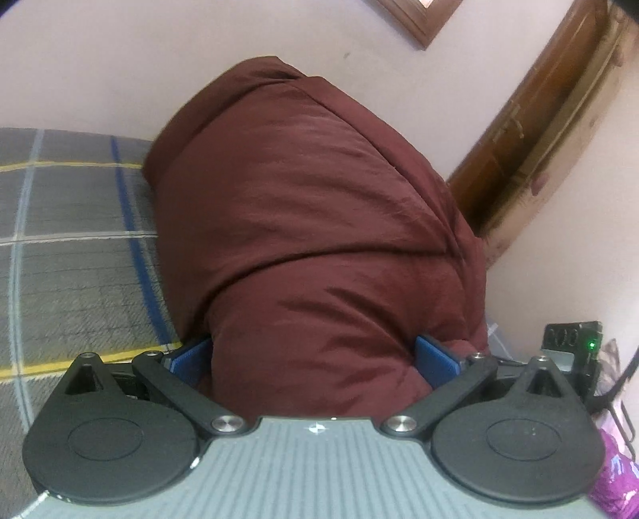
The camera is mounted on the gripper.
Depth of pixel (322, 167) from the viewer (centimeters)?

14.6 centimeters

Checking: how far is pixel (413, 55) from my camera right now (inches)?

17.5 inches

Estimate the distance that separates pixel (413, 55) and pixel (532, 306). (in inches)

54.3 inches

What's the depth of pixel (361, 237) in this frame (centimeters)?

13.5 centimeters

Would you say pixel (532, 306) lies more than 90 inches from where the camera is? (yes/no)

no

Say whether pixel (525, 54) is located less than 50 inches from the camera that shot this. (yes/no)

yes

